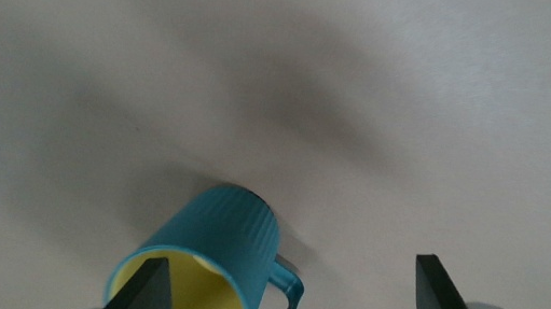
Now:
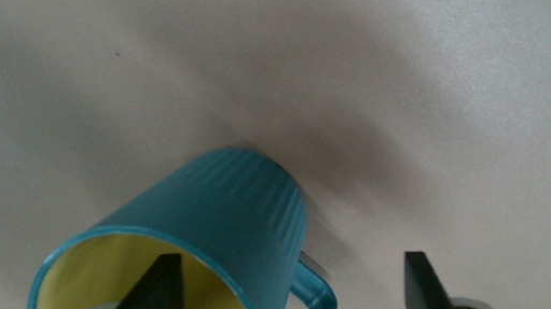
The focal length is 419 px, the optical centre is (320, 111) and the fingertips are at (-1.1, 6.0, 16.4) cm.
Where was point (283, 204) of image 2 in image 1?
[259, 222]
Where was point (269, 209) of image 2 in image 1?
[251, 228]
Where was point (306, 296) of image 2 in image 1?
[282, 285]
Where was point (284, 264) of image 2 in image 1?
[260, 264]
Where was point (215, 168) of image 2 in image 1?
[214, 203]
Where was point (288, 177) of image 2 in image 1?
[264, 203]
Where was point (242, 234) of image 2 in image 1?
[232, 245]
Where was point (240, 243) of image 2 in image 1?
[232, 251]
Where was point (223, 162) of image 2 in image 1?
[219, 198]
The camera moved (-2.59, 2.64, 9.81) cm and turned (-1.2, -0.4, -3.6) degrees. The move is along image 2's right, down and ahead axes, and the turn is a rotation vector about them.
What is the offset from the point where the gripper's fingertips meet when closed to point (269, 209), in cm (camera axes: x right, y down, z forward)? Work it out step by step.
Match in image 1: (251, 228)
Lens distortion: small
Corrected for the turn = (251, 228) rotated by (1.2, 0.4, 3.6) degrees = (247, 214)
Disparity in x = 247 - 269 = -22 px
Pixels from centre = 247 - 320 = -73 px
Depth = (focal length * move right - pixels from centre * move ahead) / disparity = (419 * (-2.59) - (-73) * 9.81) / (-22) = (-1085.21 - (-716.13)) / (-22) = -369.08 / (-22) = 16.8 cm
Right of the camera = (x - centre x) * depth / focal length = (269 - 320) * 16.8 / 419 = -2.0 cm
Down from the camera = (y - centre y) * depth / focal length = (209 - 111) * 16.8 / 419 = 3.9 cm
Offset = (right, down, depth) - fingertips = (-2.0, 3.9, 16.8) - (-1.1, 6.0, 16.4) = (-0.9, -2.1, 0.4) cm
Would the fingertips close on that exact spot? no
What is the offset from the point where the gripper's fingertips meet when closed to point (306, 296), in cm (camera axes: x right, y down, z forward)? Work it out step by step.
Match in image 1: (282, 285)
Lens distortion: small, but the shift is too small to rely on once the turn is undone
Depth by eye ≈ 22.4 cm
Right of the camera = (x - centre x) * depth / focal length = (306 - 320) * 22.4 / 419 = -0.7 cm
Down from the camera = (y - centre y) * depth / focal length = (296 - 111) * 22.4 / 419 = 9.9 cm
Offset = (right, down, depth) - fingertips = (-0.7, 9.9, 22.4) - (-1.1, 6.0, 16.4) = (0.4, 3.9, 6.0) cm
Would the fingertips close on that exact spot? no
